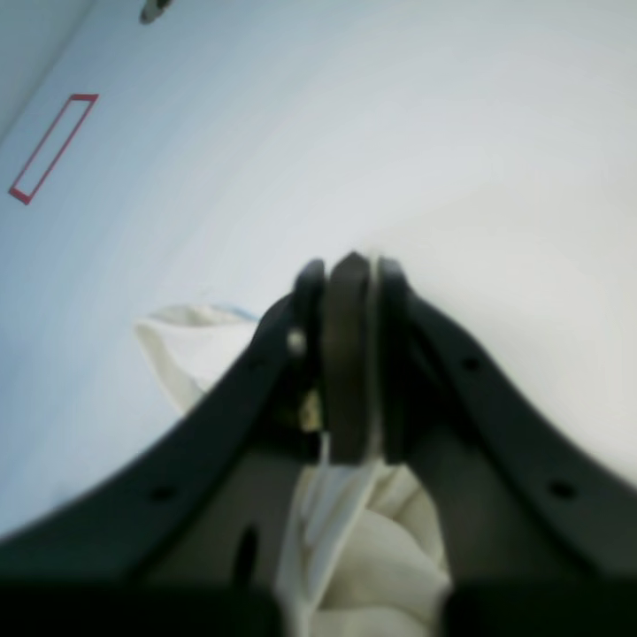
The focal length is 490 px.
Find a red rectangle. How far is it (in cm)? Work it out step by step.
Pixel: (79, 104)
Opposite edges: (17, 198), (86, 94)
Size in the image = √((86 − 17)² + (198 − 94)²) = 125 px
True size ≈ 16.6 cm
Distance from the camera = focal length × true size / size in the image = 490 × 16.6 / 125 = 65.1 cm
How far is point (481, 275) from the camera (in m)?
0.256
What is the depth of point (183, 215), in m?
0.420
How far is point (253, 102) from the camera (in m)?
0.435
